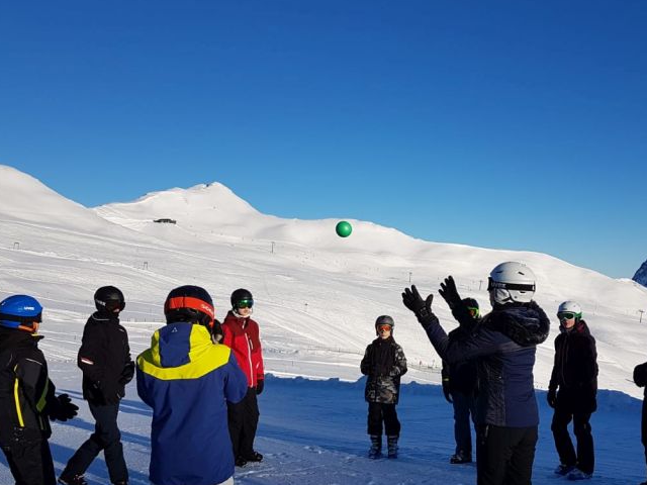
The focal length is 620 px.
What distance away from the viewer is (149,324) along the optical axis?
93.0 ft

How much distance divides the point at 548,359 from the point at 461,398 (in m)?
32.6

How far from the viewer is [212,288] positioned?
47.4 m

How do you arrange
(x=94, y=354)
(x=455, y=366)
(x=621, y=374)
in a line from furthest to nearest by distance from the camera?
1. (x=621, y=374)
2. (x=94, y=354)
3. (x=455, y=366)

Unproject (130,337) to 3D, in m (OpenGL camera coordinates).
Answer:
(-7.22, -3.69, -23.86)

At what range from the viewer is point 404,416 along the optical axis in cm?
1282

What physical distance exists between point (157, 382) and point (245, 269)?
55.4 m

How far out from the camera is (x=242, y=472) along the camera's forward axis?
7535mm

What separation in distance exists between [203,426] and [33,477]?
1753 millimetres

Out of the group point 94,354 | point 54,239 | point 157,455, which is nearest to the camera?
point 157,455

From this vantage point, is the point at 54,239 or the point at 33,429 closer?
the point at 33,429

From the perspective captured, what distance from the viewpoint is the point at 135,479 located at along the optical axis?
7252 millimetres

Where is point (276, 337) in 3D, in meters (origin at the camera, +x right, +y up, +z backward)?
(-2.30, -4.83, -30.74)

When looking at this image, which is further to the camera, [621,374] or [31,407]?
[621,374]

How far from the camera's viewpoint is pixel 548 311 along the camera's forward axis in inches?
2160

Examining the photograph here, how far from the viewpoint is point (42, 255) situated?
52845mm

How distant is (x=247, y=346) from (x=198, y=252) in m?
63.7

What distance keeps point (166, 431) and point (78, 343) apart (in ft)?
68.3

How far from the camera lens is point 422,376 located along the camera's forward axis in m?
20.1

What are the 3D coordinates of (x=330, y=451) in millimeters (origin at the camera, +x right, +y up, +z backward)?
(100, -3101, -8908)

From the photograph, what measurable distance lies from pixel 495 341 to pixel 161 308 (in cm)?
3298

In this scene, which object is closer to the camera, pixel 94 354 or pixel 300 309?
pixel 94 354

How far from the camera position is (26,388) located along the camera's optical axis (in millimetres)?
4485
